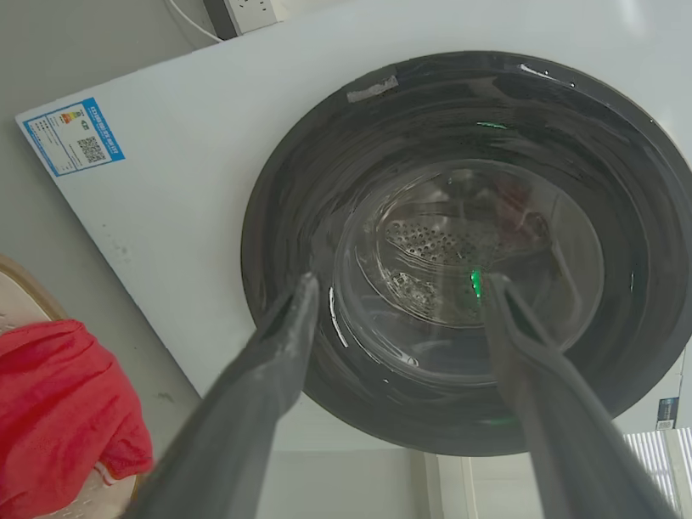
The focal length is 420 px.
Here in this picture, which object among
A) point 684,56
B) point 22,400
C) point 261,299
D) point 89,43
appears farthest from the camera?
point 89,43

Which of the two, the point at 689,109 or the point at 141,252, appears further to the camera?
the point at 141,252

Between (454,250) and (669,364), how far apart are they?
273 mm

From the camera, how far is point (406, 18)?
13.69 inches

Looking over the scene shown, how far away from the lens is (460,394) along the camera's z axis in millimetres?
532

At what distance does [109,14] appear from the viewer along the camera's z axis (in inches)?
28.55

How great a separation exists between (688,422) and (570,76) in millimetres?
569

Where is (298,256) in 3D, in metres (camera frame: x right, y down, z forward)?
(-0.052, -0.003, 0.481)

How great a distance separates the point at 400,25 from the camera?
1.153ft

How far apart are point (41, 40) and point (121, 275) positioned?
1.114ft

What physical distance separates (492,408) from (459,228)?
0.240m

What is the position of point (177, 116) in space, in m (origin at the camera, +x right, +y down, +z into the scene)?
(-0.175, -0.150, 0.461)

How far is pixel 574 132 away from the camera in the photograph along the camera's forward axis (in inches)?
13.44

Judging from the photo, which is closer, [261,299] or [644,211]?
[644,211]

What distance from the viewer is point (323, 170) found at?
0.417 m

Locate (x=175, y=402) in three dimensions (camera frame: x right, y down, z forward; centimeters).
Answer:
(-27.0, 22.9, 70.3)

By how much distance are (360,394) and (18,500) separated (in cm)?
34.8

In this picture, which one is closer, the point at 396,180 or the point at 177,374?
the point at 396,180

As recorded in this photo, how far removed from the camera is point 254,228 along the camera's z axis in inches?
18.24

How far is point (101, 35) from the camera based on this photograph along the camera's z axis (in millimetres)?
704

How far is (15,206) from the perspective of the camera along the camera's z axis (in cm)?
53.9

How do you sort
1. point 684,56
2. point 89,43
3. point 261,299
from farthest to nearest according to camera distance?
point 89,43
point 261,299
point 684,56

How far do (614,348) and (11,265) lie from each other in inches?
23.10
